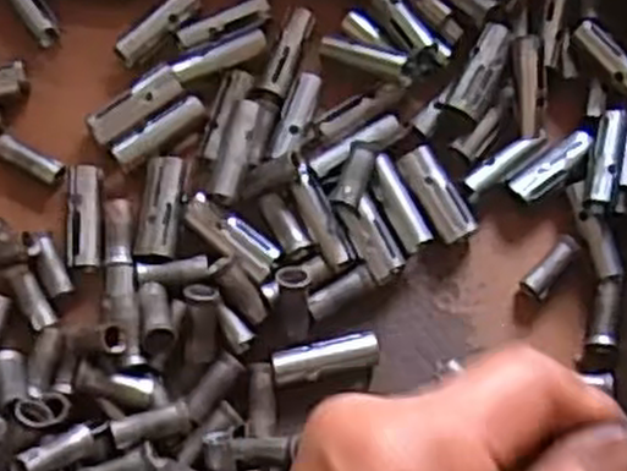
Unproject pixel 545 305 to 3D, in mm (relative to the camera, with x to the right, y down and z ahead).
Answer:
(85, 25, 352)

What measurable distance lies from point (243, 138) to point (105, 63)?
7.0 cm

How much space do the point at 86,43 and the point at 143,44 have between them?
2.6cm

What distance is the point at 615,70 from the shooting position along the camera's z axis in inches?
14.11

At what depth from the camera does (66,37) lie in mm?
376

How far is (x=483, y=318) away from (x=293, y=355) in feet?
0.233

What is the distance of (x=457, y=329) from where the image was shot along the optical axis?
35.0 centimetres

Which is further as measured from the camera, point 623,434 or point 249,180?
point 249,180

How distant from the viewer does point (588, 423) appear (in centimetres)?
23.0

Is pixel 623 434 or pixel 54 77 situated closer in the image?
pixel 623 434

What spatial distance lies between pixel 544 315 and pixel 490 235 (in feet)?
0.115

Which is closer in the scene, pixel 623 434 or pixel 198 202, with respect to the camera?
pixel 623 434

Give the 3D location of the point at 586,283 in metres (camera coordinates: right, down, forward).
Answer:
(0.100, 0.017, 0.352)

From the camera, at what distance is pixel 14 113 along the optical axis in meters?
0.367

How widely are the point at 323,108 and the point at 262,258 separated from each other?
6.6 cm

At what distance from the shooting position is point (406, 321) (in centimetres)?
34.9

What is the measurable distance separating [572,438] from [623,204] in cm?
14.7

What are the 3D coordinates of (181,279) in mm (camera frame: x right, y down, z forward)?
(-46, 15, 341)

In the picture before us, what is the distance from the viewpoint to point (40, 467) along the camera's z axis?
0.300 metres

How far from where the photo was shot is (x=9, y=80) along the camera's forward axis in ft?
1.179

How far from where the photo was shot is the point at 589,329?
34.8cm
